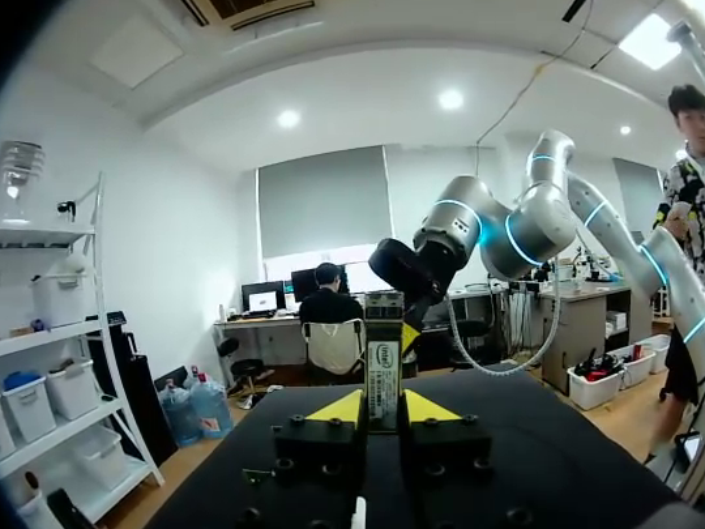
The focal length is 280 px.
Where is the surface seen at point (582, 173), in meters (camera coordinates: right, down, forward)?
(3.052, -1.357, 2.602)

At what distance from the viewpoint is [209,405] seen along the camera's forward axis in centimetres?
155.9

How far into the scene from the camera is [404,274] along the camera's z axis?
35.8 centimetres

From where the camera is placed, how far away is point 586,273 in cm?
209.2

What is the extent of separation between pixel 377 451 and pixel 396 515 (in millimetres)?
152

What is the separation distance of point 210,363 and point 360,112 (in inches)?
111.68

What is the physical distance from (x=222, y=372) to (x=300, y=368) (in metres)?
0.936

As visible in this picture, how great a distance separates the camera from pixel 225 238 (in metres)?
3.044

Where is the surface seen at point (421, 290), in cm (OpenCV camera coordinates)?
(8.4, 3.2, 32.8)

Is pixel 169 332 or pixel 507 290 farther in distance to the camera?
pixel 507 290

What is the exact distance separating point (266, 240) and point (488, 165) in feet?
9.421

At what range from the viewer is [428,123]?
2.508 m

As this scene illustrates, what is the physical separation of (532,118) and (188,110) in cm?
320.0

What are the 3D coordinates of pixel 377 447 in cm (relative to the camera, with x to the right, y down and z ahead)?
(3.6, 30.6, 38.7)

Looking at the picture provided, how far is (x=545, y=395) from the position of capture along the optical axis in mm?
409

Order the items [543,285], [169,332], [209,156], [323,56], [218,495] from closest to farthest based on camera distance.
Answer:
[218,495] → [323,56] → [543,285] → [169,332] → [209,156]

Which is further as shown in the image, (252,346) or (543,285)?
(252,346)

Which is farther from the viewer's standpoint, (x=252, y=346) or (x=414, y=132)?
(x=252, y=346)

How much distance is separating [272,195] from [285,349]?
1.906 m

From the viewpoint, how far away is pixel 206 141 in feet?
7.498

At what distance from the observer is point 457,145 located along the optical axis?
9.825 feet

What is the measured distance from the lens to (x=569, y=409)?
1.078 feet

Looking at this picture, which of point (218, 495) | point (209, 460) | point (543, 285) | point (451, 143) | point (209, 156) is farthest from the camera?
point (451, 143)
